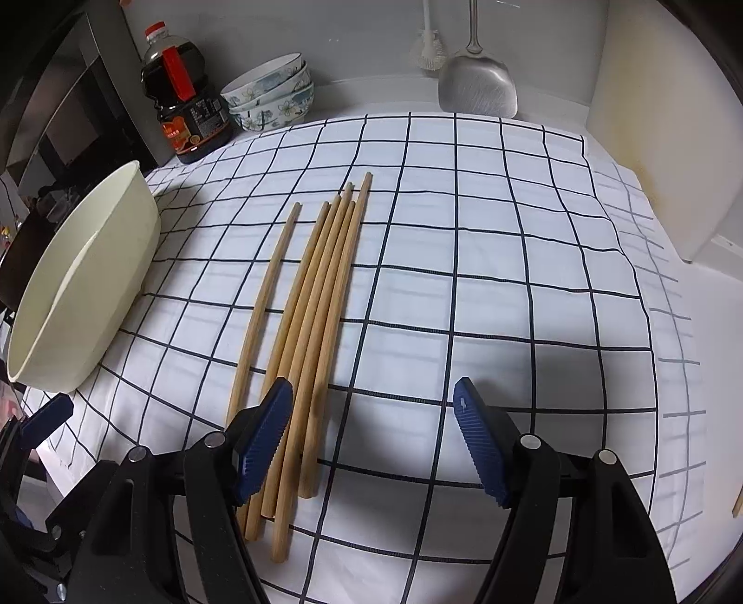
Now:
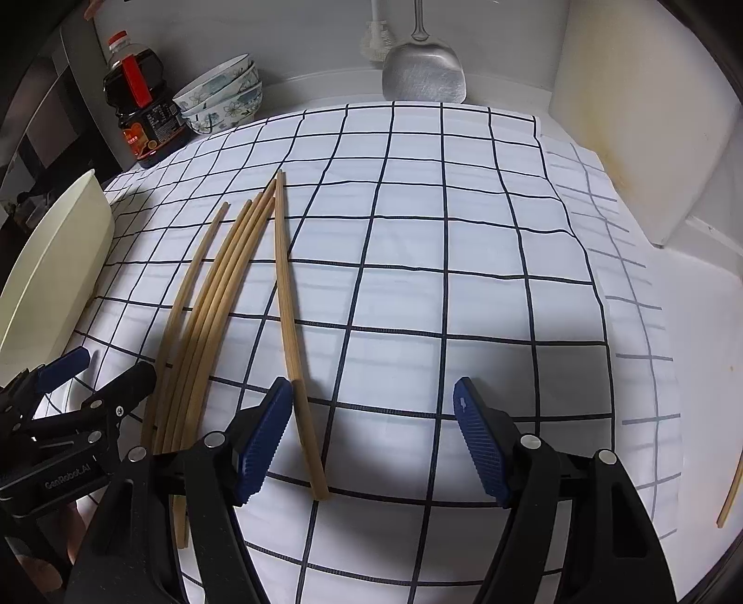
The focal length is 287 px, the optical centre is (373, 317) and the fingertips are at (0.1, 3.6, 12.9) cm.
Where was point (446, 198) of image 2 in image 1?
[518, 214]
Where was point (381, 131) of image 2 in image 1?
[446, 142]
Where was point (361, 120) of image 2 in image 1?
[426, 130]
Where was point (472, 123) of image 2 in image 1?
[528, 140]
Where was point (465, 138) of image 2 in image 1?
[524, 155]
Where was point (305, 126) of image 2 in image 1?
[368, 131]
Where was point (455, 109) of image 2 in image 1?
[512, 125]
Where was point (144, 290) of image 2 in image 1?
[208, 288]
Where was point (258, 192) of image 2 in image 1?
[333, 194]
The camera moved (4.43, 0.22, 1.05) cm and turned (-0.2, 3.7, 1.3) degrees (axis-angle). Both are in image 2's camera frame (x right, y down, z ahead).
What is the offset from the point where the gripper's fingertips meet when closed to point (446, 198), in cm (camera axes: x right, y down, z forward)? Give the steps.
Match in image 1: (518, 214)
Lens distortion: too large to triangulate
Estimated depth ≈ 18.0 cm
Right of the camera ≈ 5.0 cm
Down from the camera ≈ -8.1 cm
From the fingertips = (right, down, depth) − fingertips = (5.0, -8.1, 18.0) − (0.1, 3.6, 12.9) = (4.9, -11.7, 5.1) cm
Between the fingers? no
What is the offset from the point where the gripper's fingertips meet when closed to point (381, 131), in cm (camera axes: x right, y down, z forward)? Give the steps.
Match in image 1: (446, 142)
Lens distortion: too large to triangulate
Estimated depth ≈ 22.5 cm
Right of the camera ≈ 0.8 cm
Down from the camera ≈ -17.2 cm
From the fingertips = (right, down, depth) − fingertips = (0.8, -17.2, 22.5) − (0.1, 3.6, 12.9) = (0.7, -20.8, 9.6) cm
Between the fingers? no
